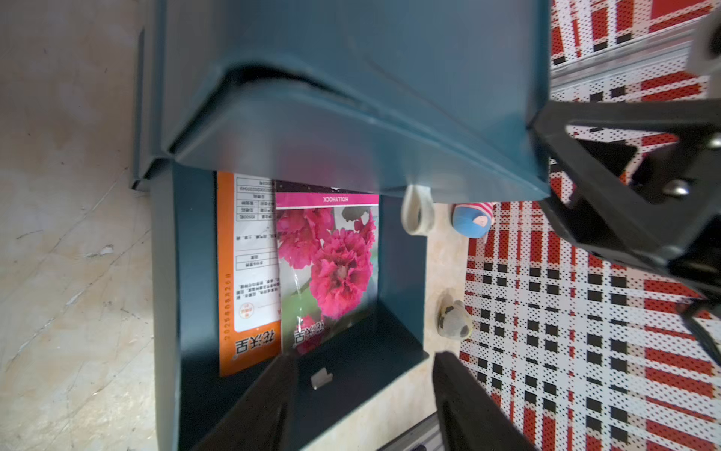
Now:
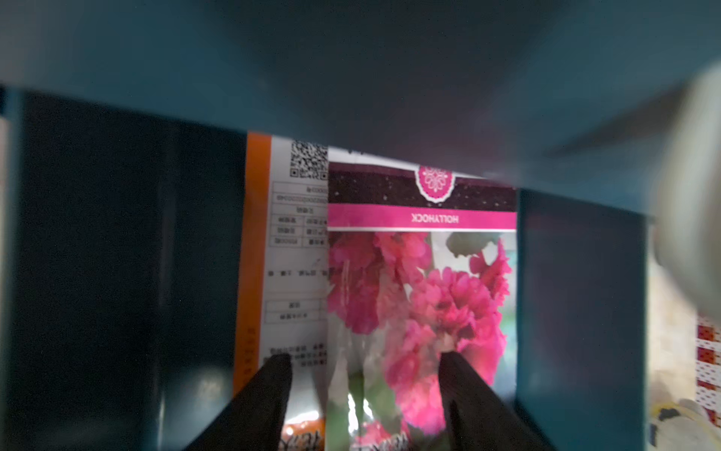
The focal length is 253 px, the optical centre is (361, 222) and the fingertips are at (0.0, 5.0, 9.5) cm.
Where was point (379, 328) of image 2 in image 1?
[307, 265]
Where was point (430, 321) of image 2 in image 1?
[334, 259]
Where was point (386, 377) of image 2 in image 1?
[311, 292]
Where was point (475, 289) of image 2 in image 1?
[357, 239]
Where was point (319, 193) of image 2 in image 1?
[267, 185]
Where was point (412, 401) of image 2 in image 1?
[326, 303]
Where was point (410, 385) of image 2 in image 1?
[324, 295]
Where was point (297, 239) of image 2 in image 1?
[255, 215]
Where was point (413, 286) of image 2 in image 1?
[324, 239]
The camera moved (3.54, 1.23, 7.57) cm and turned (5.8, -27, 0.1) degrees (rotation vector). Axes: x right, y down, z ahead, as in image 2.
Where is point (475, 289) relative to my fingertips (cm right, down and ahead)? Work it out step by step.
Match in image 1: (357, 239)
Lens distortion: small, but non-square pixels can throw off triangulation
Estimated depth ≈ 13.2 cm
Right of the camera ≈ 6.0 cm
Down from the camera ≈ 3.3 cm
From the fingertips = (right, down, depth) - fingertips = (6.0, 3.3, 13.2) - (0.0, 5.0, 9.5) = (6.0, -1.7, 3.7) cm
If I closed now, would that point be between the fingertips? no
